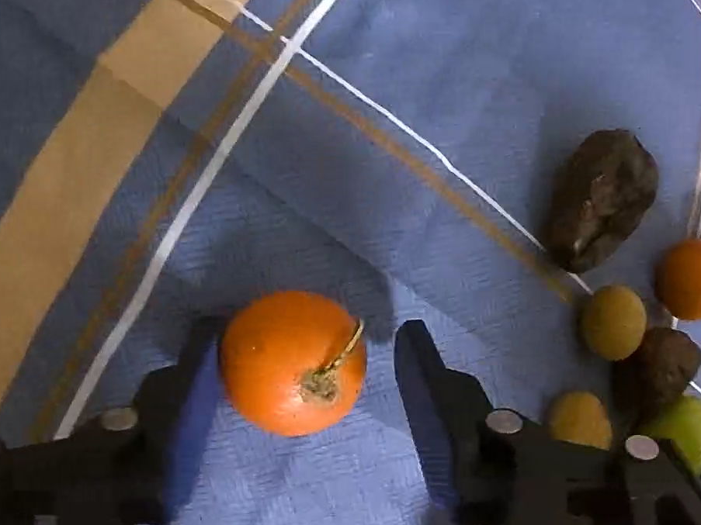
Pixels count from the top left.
Question: i need the depth for the green fruit at column 611, row 321
Answer in cm. Roughly is fine. Say it as you would aloud.
Answer: Thirteen centimetres.

Question: gripper aperture needed for the orange at column 292, row 353? Answer in cm. Roughly is fine. Say it as you would aloud.
Answer: Three centimetres.

